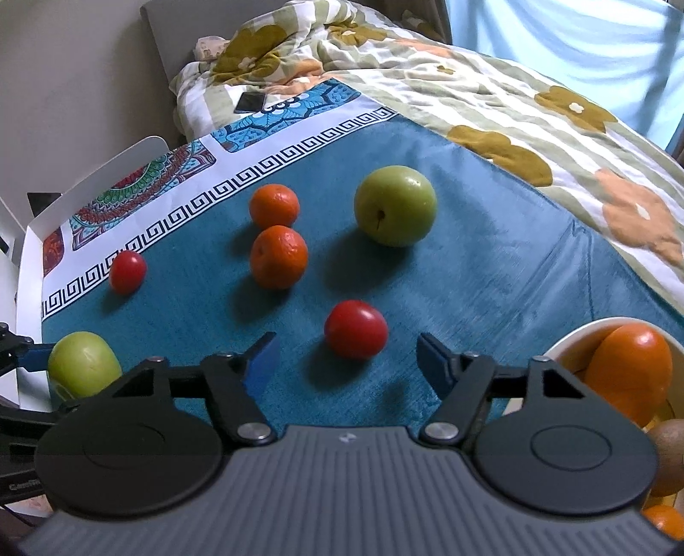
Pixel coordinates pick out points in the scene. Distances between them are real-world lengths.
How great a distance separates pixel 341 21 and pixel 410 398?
1.319 metres

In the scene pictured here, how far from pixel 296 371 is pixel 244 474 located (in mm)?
128

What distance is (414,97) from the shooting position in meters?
0.770

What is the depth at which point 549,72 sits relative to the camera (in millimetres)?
1002

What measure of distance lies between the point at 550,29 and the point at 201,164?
147.7 cm

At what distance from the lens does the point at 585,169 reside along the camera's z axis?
54.4 centimetres

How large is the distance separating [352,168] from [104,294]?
24.1 cm

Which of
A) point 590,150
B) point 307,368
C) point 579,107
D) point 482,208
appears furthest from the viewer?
point 579,107

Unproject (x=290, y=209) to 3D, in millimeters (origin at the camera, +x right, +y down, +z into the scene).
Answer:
(-38, -37, 219)

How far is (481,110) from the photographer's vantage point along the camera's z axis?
722mm

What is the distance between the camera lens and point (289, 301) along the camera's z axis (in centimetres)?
19.7

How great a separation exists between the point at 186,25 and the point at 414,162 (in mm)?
1181

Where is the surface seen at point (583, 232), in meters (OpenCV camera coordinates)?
(0.203, -0.026, 0.216)

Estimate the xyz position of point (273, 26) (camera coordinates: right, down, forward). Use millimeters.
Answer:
(-231, -761, 802)

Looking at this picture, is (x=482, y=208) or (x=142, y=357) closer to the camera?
(x=142, y=357)

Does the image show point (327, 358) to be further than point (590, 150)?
No

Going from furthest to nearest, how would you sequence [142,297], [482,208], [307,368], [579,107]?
[579,107]
[482,208]
[142,297]
[307,368]

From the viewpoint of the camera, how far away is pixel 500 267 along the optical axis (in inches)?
7.96

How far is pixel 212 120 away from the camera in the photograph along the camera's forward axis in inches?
28.94

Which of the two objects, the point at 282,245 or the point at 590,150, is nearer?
the point at 282,245

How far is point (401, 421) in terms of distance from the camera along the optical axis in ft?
0.485

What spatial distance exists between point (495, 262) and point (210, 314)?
19.5 cm

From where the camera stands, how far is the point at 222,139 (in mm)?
324
